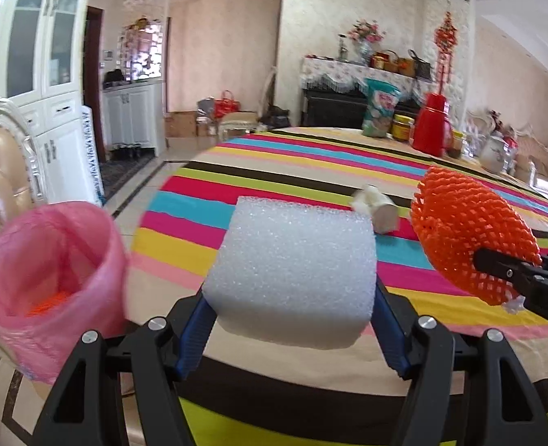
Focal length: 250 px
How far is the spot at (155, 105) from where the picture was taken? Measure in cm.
Around 262.3 cm
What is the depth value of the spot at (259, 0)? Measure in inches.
Around 110.3 in
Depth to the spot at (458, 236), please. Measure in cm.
Around 14.8 cm
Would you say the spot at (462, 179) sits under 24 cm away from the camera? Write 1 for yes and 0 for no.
1
